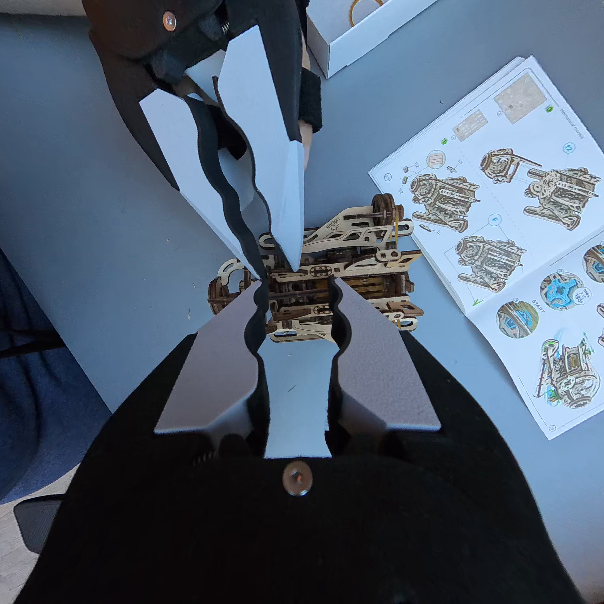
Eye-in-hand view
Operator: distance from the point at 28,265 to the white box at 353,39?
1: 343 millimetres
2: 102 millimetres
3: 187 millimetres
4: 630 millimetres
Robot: 1
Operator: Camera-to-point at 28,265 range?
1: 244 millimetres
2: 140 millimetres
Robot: 1
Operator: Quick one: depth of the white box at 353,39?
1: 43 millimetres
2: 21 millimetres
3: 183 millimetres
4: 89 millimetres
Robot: 3
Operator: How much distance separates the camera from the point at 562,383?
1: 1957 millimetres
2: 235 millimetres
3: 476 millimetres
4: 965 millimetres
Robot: 2
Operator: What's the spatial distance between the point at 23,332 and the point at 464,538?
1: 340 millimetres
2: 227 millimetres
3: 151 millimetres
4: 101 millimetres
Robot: 1
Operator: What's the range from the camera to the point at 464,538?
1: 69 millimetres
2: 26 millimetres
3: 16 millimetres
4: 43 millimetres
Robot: 4
